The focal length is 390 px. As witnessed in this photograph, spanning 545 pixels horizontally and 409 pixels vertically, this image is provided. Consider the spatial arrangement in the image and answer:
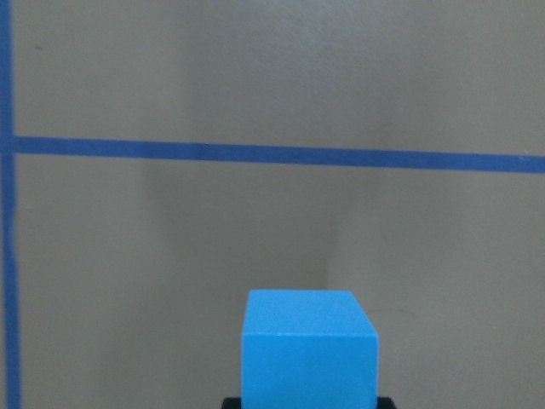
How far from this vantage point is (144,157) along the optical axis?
244 millimetres

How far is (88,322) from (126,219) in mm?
72

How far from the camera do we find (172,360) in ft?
0.83

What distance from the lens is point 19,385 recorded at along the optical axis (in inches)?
10.07

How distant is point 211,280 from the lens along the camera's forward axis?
24.9cm

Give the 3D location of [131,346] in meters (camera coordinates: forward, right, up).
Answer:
(0.252, -0.091, -0.092)

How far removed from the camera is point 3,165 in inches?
9.67

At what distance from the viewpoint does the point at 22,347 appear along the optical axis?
0.25m

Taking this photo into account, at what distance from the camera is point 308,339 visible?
0.13 meters

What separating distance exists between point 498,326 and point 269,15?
9.54 inches

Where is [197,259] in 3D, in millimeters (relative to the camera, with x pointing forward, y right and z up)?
(248, -47, -36)

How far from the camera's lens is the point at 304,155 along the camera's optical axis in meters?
0.24

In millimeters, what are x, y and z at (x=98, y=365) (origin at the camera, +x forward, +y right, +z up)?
(254, -113, -105)

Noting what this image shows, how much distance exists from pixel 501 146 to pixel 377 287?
0.12 meters

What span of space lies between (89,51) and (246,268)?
16.5cm

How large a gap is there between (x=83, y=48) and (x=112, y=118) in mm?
46

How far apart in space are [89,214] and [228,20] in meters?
0.15

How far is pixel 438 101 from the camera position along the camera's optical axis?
0.788ft
